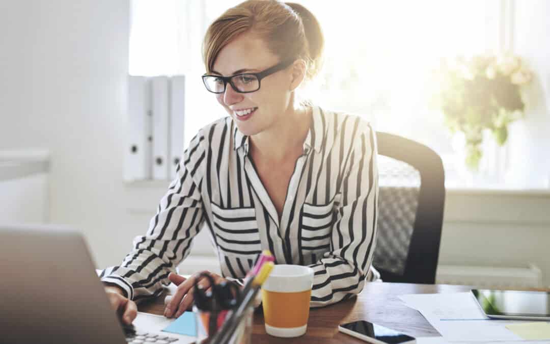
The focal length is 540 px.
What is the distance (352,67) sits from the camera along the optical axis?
2480mm

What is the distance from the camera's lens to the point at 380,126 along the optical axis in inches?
98.2

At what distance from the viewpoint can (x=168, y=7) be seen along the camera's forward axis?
2381mm

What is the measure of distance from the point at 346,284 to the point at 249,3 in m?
0.64

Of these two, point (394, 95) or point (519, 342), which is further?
point (394, 95)

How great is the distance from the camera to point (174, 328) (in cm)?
79

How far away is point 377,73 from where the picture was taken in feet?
8.11

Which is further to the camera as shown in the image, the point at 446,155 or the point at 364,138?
the point at 446,155

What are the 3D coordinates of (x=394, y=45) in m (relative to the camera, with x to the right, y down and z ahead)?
(0.55, -0.58, 2.46)

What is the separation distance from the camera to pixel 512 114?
2.28 meters

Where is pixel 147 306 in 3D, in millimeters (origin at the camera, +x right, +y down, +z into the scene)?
(-223, 235, 938)

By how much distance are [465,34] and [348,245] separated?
5.46 feet

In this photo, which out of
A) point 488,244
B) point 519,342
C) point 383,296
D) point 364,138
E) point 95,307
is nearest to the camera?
point 95,307

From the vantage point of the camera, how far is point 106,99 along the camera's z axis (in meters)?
2.28

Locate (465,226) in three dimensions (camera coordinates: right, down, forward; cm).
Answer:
(77, 22, 216)

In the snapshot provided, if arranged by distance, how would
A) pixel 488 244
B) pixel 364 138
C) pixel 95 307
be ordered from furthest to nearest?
1. pixel 488 244
2. pixel 364 138
3. pixel 95 307

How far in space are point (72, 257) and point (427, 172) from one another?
0.96m

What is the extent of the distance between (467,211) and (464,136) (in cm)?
36

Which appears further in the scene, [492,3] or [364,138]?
[492,3]

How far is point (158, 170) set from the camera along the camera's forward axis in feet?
7.39

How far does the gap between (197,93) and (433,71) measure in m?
1.04

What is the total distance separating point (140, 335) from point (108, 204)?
163 cm

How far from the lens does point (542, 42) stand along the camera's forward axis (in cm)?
219
